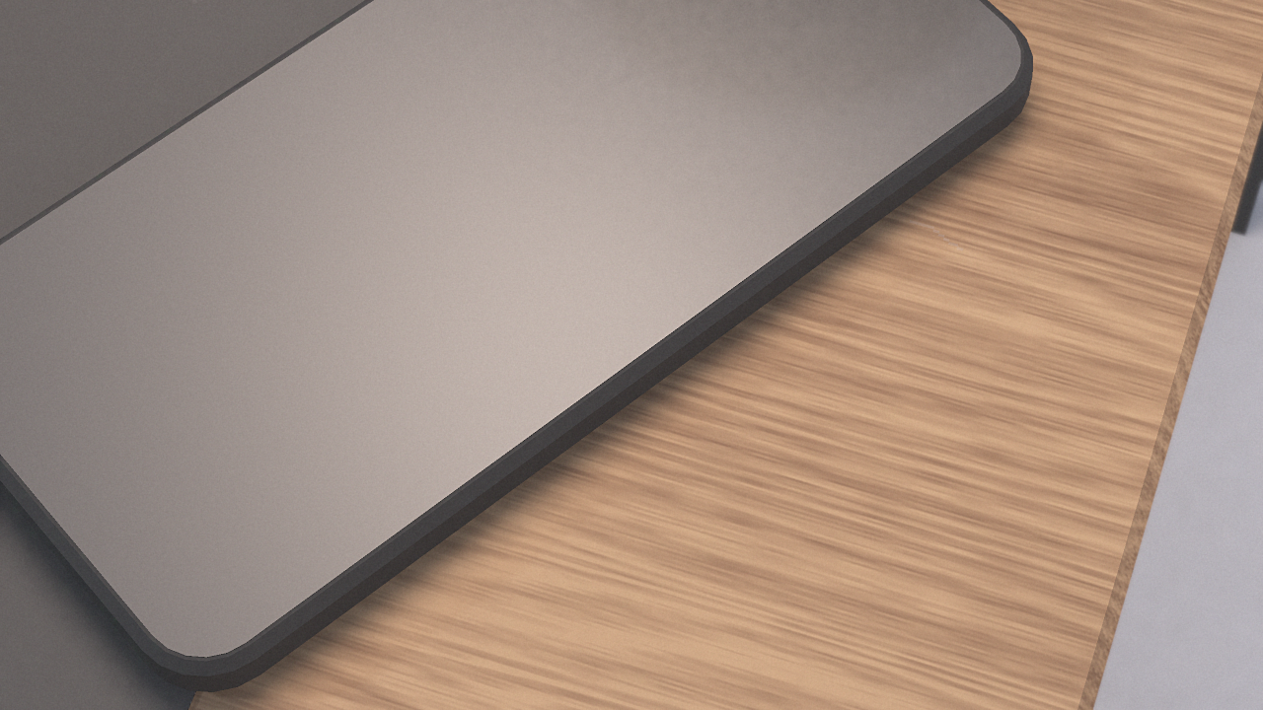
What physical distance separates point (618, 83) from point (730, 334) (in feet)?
0.136

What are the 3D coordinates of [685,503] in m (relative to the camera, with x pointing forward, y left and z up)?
(0.417, -0.007, -0.020)

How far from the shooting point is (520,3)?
450mm

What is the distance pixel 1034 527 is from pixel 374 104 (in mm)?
113

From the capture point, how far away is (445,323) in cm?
42.2

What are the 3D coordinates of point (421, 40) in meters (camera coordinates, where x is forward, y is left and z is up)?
(0.446, 0.031, 0.046)

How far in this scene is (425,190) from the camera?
0.433m

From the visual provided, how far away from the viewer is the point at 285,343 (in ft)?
1.379

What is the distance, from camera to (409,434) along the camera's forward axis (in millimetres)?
413

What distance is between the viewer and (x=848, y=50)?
0.445 meters

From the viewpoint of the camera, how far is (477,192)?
0.433 m

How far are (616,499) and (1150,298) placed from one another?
8.2 cm

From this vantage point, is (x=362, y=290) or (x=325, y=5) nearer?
(x=362, y=290)

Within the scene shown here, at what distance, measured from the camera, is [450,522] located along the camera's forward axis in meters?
0.409

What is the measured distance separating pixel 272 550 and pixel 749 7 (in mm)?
111

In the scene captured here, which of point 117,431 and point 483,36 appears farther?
point 483,36

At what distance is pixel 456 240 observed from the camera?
0.429 meters

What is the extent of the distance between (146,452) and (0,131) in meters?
0.065

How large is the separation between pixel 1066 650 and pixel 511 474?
0.078 meters

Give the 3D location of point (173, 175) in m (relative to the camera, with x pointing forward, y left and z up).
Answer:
(0.435, 0.065, 0.026)
